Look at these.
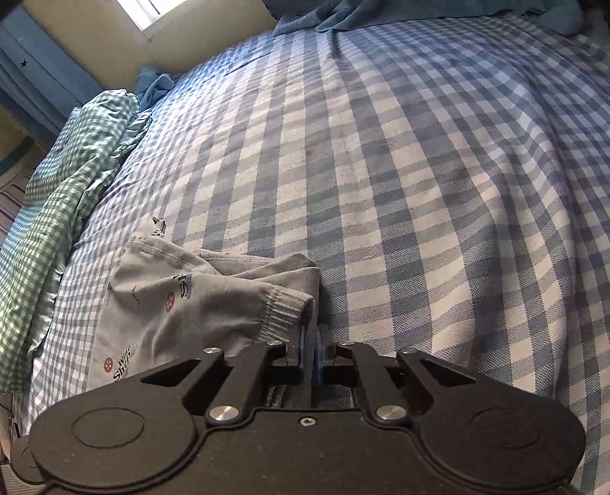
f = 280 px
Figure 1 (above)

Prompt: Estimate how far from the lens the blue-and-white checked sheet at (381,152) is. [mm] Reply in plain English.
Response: Its depth is about 270 millimetres.

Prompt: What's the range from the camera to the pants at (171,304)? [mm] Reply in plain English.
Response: 212 millimetres or so.

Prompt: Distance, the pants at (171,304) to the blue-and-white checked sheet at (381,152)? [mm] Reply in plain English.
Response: About 244 millimetres, straight-line.

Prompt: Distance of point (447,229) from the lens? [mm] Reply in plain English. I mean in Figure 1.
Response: Its depth is about 205 millimetres.

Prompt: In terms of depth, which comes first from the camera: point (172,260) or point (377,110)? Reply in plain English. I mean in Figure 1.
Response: Point (172,260) is nearer the lens.

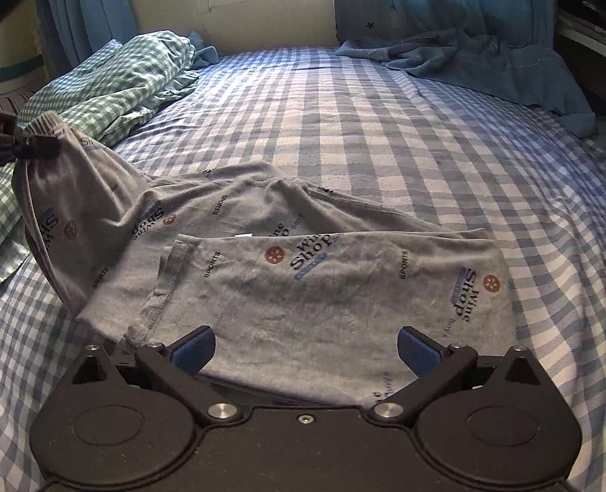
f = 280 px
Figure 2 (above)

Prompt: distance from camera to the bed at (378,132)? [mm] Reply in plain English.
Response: The depth is 394 millimetres.

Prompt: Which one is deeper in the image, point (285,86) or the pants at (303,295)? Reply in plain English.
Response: Point (285,86), I'd say.

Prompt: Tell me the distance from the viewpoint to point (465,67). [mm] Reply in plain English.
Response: 642 millimetres or so.

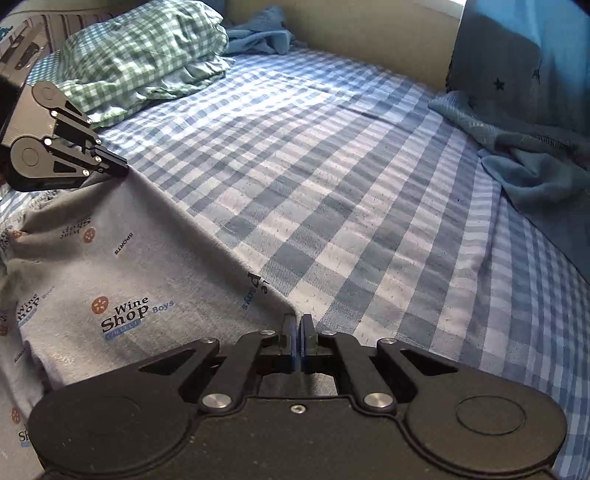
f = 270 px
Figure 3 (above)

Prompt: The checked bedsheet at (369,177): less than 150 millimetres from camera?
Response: No.

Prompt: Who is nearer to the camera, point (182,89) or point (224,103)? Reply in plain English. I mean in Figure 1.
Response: Point (224,103), I think.

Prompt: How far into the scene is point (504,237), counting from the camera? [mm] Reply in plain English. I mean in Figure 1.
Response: It's roughly 173 millimetres from the lens.

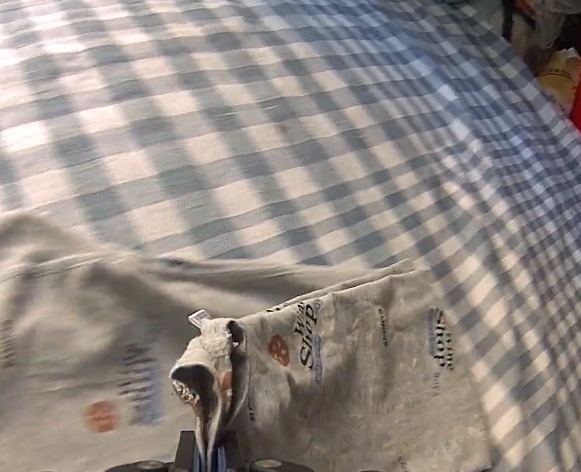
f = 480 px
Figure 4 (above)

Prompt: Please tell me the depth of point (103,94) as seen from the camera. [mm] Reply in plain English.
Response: Roughly 362 millimetres from the viewpoint.

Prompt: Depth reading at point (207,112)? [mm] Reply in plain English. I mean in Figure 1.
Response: 515 millimetres from the camera.

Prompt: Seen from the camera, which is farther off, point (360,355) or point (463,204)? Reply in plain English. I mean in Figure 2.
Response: Point (463,204), I'd say.

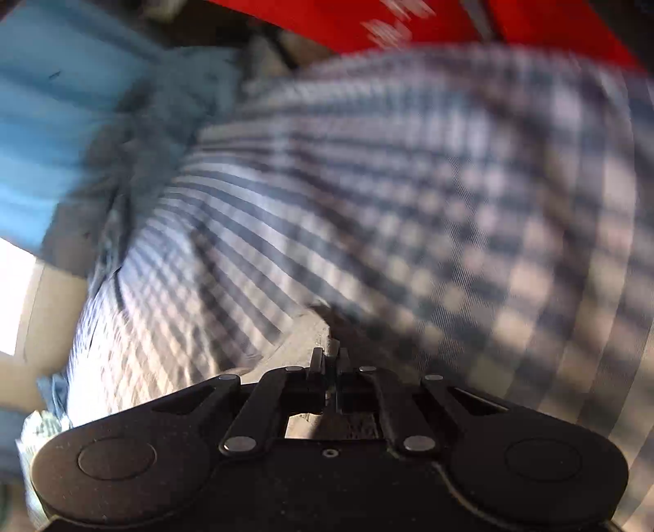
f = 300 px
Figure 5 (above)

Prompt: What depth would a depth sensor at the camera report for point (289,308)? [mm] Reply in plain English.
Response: Somewhere near 284 millimetres.

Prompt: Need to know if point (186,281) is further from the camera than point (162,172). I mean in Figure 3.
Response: No.

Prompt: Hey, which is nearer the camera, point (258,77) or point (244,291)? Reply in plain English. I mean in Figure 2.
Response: Pretty sure it's point (244,291).

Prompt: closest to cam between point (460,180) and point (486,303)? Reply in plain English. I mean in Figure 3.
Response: Should be point (486,303).

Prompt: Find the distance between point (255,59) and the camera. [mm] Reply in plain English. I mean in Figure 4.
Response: Around 466 millimetres.

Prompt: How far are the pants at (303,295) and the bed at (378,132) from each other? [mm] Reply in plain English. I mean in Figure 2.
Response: Straight line: 308 millimetres.

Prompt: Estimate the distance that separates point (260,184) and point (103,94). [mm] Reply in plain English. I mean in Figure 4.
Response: I get 148 millimetres.

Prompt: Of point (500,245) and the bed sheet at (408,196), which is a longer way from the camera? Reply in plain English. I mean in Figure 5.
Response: The bed sheet at (408,196), by depth.

